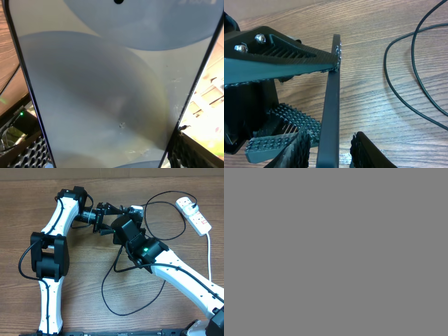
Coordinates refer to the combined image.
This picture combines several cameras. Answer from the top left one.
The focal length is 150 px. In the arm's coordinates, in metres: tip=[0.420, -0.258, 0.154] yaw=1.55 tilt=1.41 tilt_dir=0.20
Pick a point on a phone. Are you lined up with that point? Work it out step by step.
Phone: at (107, 93)
Where the gripper would land if it went straight down: (101, 138)
Gap right in the image ~ 0.029 m
Gap up in the image ~ 0.018 m
Image right, in the arm's axes = (cos(yaw), sin(yaw)) = (cos(1.55), sin(1.55)) = (0.021, 1.000)
Image up, in the arm's axes = (-sin(yaw), cos(yaw)) = (-1.000, 0.021)
Move = gap right * image right + gap up * image up = 0.029 * (0.021, 1.000) + 0.018 * (-1.000, 0.021) = (-0.017, 0.029) m
Goal = tip + move = (0.420, -0.258) + (-0.017, 0.029) = (0.403, -0.229) m
Length of the move = sqrt((-0.017)**2 + 0.029**2) = 0.034 m
Lined up (within 0.02 m)? 0.034 >= 0.02, so no
